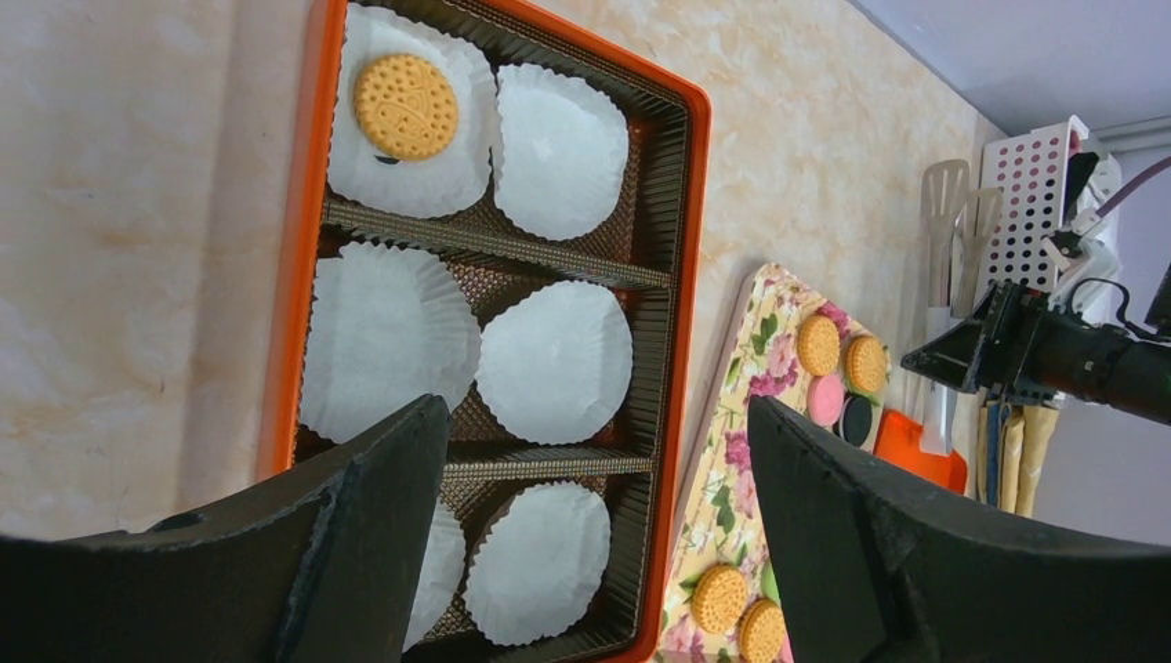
- Would the orange cookie at 403,97 go between two walls 20 millimetres apart? Reply YES or NO.
- NO
- So how far away from us is the orange box at 518,33 in this picture? No need to be exact.
- 284 millimetres
- Looking at this photo, what's the depth of the orange cookie at 403,97? No need to be exact.
- 277 millimetres
